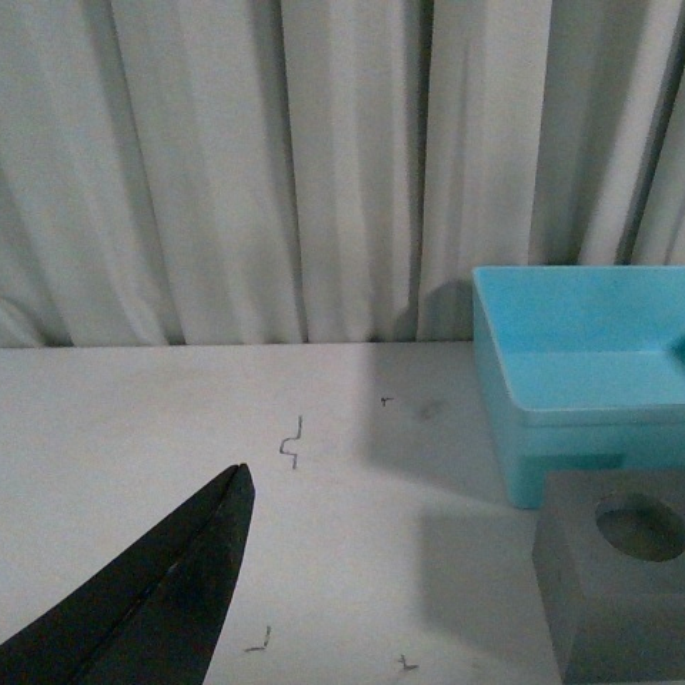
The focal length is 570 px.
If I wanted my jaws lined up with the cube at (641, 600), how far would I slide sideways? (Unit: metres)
0.099 m to the right
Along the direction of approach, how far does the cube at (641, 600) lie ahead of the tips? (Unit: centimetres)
10.1 cm
